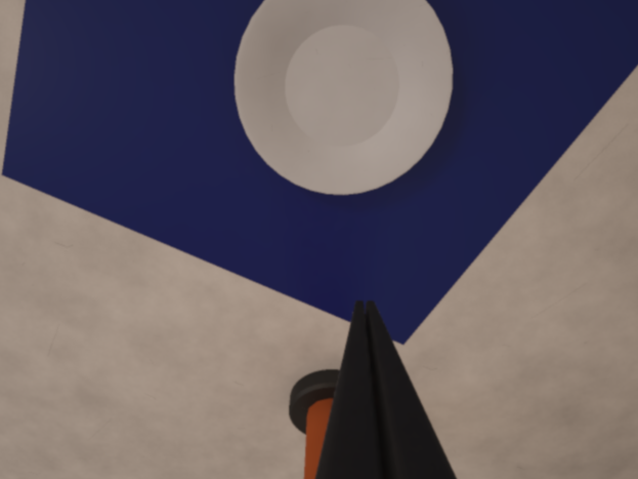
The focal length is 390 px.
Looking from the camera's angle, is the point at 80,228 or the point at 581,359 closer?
the point at 80,228

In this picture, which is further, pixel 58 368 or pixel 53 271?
pixel 58 368

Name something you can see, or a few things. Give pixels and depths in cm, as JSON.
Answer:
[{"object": "plate", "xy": [343, 86], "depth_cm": 27.0}]

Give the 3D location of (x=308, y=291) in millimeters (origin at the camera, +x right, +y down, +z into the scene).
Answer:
(-9, 47, 357)

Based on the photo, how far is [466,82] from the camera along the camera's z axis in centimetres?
27.1

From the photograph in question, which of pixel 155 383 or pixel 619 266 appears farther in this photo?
pixel 155 383

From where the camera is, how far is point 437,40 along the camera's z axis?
0.793 feet

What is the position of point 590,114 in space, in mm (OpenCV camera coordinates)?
(193, -89, 279)

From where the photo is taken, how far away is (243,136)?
291 millimetres

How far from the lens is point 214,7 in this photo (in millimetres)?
252

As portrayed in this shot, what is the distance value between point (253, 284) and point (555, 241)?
261 mm

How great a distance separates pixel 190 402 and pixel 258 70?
0.35 m

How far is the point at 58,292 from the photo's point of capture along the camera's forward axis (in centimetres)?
36.3

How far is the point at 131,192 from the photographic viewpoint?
314 millimetres

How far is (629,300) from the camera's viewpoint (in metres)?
0.36

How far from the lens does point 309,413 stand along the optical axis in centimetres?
39.5

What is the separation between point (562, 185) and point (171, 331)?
0.37 meters

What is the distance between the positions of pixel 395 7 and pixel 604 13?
5.35 inches
